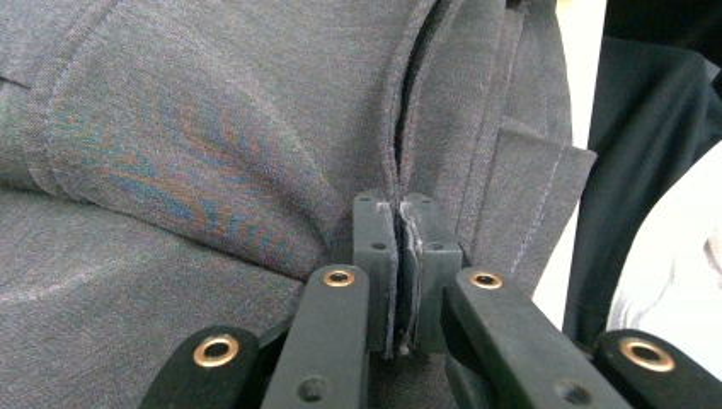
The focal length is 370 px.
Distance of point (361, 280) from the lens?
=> around 7.1 cm
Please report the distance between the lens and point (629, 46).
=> around 24.4 cm
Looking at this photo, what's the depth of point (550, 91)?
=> around 16.5 cm
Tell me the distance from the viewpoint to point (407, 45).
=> around 14.6 cm
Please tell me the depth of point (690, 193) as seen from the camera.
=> around 19.2 cm
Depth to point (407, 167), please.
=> around 12.2 cm
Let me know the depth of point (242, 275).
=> around 10.4 cm
